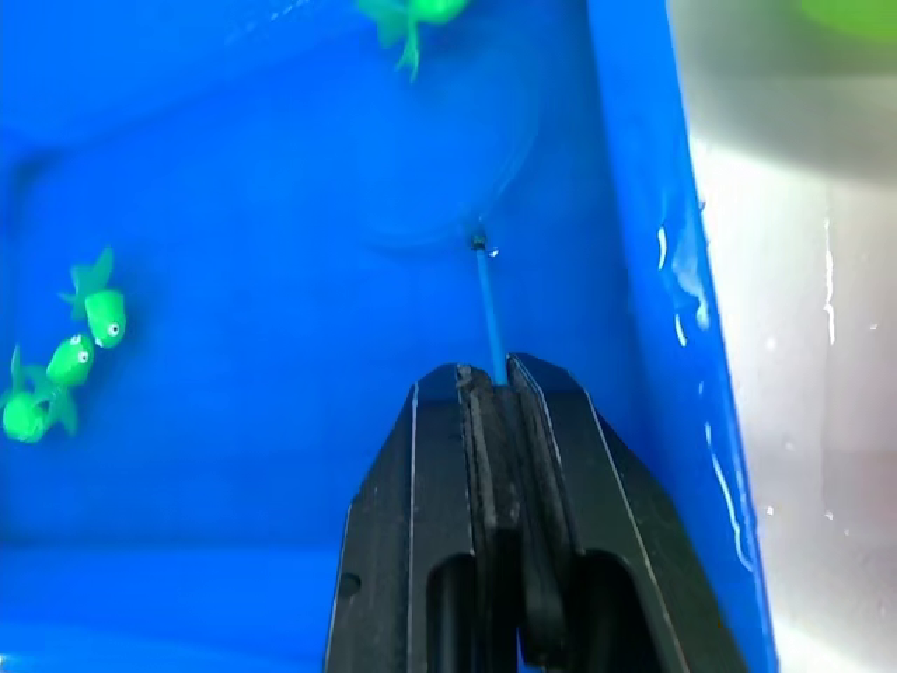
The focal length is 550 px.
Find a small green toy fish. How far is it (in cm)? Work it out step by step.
Position in the image: (70, 365)
Edges: (61, 384), (83, 336)
Apparent span = sqrt((83 - 61)**2 + (384 - 336)**2) = 53 px
True span ~ 1.9 cm
Distance from the camera = focal length * true span / apparent span = 550 * 1.9 / 53 = 19.7 cm
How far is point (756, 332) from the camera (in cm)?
14.6
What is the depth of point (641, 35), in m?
0.09
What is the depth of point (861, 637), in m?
0.13
